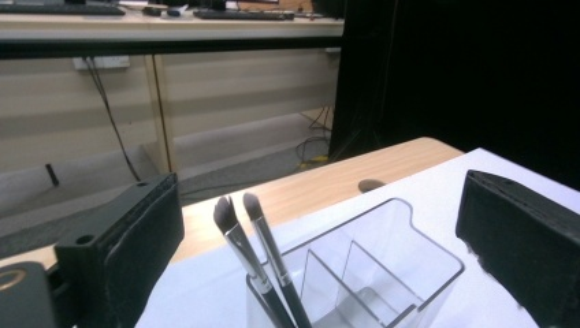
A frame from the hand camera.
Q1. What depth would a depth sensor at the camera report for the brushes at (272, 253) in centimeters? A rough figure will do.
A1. 15 cm

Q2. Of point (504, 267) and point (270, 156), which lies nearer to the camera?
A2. point (504, 267)

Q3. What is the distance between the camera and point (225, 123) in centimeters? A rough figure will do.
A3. 148 cm

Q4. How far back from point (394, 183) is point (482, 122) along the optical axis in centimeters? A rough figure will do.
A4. 60 cm

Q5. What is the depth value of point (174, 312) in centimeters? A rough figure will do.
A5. 23 cm

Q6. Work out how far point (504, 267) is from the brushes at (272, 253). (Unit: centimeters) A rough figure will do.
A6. 10 cm

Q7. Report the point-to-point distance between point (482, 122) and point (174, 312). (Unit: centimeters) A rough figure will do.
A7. 111 cm

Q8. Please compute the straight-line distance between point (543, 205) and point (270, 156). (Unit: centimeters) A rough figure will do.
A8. 176 cm

